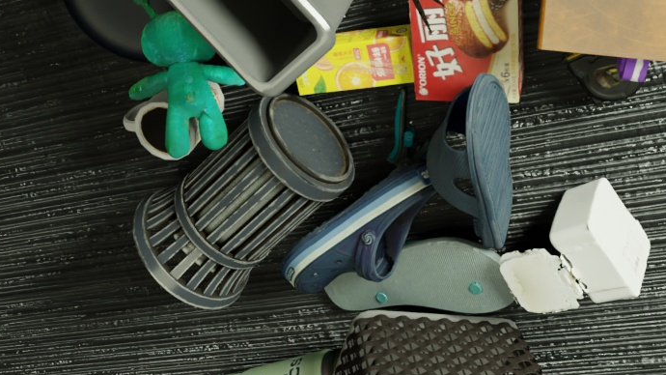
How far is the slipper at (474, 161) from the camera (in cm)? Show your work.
Edges: (483, 73), (486, 248)
Real size parallel to the image plane ≈ 18.6 cm
Size in pixels = √((486 - 483)² + (248 - 73)²) = 175 px
Focal length ≈ 890 px
Distance = focal length · real size / size in pixels = 890 · 18.6 / 175 = 94.6 cm
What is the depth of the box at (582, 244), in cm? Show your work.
Edges: (499, 258), (648, 258)
Real size parallel to the image plane ≈ 16.5 cm
Size in pixels = 648 - 499 = 149 px
Distance = focal length · real size / size in pixels = 890 · 16.5 / 149 = 98.6 cm
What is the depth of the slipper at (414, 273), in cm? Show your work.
Edges: (324, 290), (513, 296)
Real size parallel to the image plane ≈ 23.2 cm
Size in pixels = √((513 - 324)² + (296 - 290)²) = 189 px
Distance = focal length · real size / size in pixels = 890 · 23.2 / 189 = 109.2 cm
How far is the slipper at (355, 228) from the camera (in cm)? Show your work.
Edges: (294, 288), (432, 188)
Real size parallel to the image plane ≈ 19.8 cm
Size in pixels = √((432 - 294)² + (288 - 188)²) = 170 px
Distance = focal length · real size / size in pixels = 890 · 19.8 / 170 = 103.7 cm
